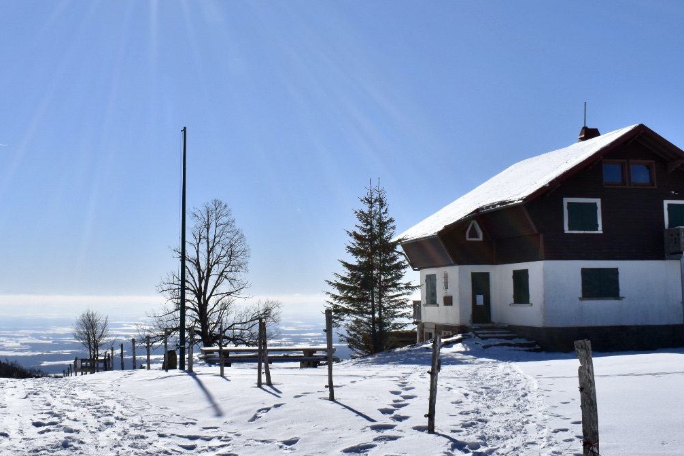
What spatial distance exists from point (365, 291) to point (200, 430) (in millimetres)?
35466

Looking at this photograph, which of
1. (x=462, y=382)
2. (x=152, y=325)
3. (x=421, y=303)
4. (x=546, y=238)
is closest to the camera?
(x=462, y=382)

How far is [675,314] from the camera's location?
29.9 m

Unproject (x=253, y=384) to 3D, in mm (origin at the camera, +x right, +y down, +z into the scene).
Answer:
(-2218, 3867, 17721)

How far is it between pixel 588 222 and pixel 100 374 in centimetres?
1965

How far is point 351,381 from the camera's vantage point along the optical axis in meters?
17.8

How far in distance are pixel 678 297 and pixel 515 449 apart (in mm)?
22505

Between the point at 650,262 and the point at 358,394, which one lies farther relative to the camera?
the point at 650,262

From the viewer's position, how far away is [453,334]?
3124cm

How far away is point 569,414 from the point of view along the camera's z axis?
12.7 meters

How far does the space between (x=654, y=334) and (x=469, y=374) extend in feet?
41.5

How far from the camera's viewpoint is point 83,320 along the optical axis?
78073mm

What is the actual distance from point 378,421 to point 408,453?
6.74 ft

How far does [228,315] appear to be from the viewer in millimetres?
49055

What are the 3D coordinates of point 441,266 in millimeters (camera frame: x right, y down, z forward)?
(4658, 1804, 34054)

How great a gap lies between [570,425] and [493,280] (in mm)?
21237

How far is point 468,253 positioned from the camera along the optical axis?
3250 cm

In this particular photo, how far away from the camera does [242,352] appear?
76.4ft

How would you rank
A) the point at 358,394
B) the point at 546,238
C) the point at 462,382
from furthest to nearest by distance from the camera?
1. the point at 546,238
2. the point at 462,382
3. the point at 358,394

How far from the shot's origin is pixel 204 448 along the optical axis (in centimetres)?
1117

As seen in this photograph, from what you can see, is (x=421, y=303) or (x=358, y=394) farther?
(x=421, y=303)

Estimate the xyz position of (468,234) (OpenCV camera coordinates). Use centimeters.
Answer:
(566, 28, 3258)

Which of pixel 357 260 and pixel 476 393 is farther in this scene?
pixel 357 260
